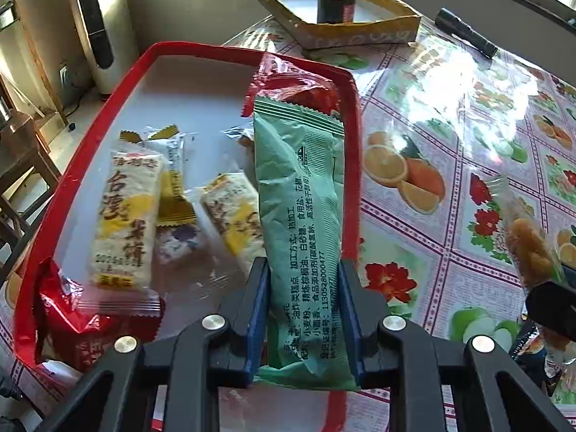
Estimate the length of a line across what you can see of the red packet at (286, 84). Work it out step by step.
Real size ≈ 6.3 cm
Opposite edges: (249, 85), (332, 83)
Apparent size = sqrt((332 - 249)^2 + (85 - 83)^2) = 83 px
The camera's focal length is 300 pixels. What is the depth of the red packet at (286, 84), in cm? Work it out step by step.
Depth = focal length * real size / apparent size = 300 * 6.3 / 83 = 22.8 cm
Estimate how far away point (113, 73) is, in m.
1.49
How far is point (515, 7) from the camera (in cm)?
84.8
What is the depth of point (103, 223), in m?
0.13
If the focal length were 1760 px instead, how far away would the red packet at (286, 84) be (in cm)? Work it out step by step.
Depth = focal length * real size / apparent size = 1760 * 6.3 / 83 = 133.6 cm
